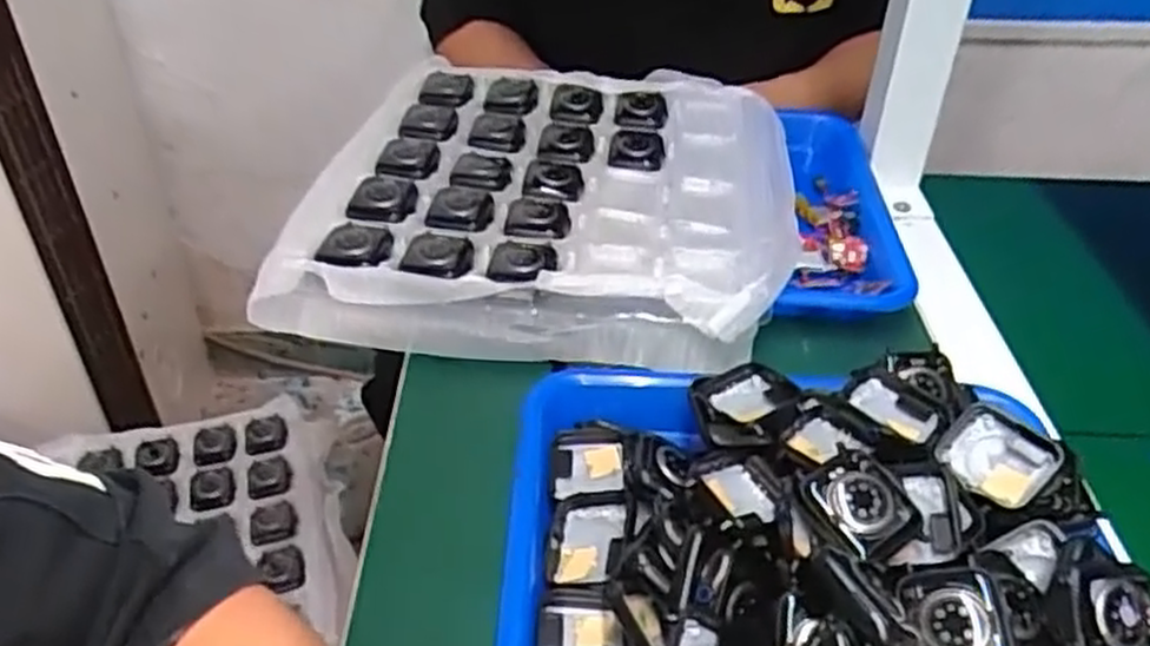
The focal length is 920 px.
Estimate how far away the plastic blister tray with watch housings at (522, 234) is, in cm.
60.3
